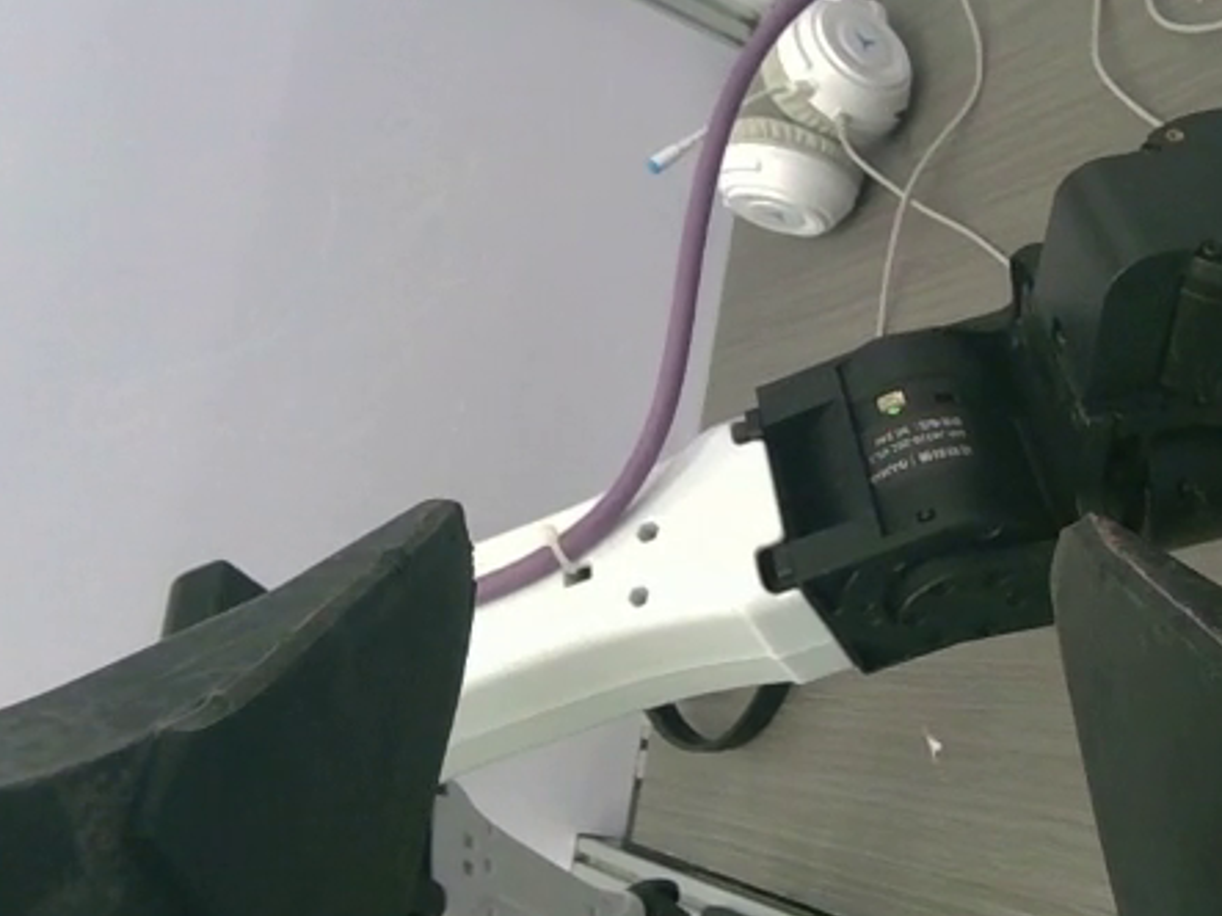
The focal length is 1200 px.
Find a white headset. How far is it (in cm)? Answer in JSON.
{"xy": [842, 59], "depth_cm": 76.9}
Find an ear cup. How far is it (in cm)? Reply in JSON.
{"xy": [784, 183], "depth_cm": 79.1}
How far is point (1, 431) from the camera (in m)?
0.757
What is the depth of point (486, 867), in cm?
47.0
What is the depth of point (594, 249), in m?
1.018
